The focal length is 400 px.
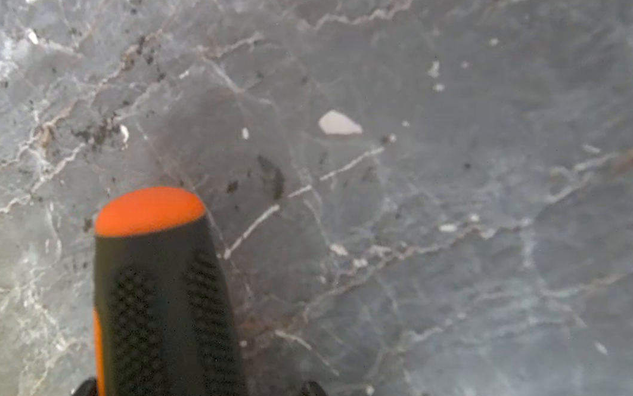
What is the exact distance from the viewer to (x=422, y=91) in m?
0.098

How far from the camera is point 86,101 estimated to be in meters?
0.092

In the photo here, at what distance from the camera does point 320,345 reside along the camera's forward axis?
10.3 cm

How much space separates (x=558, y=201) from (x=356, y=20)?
5.6cm

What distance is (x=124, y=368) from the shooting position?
0.071m

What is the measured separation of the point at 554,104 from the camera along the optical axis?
10.0cm

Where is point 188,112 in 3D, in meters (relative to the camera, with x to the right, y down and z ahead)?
(-0.032, -0.020, 0.095)

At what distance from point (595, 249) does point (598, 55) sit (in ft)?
0.124

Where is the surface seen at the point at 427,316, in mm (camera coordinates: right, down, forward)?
(23, 25, 103)

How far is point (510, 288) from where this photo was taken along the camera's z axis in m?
0.104

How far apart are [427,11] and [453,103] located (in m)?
0.020

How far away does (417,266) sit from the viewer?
102mm

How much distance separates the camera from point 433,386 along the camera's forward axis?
105mm

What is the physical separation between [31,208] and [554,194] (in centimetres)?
12.5

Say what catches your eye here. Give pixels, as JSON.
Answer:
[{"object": "screwdriver", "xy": [160, 296]}]
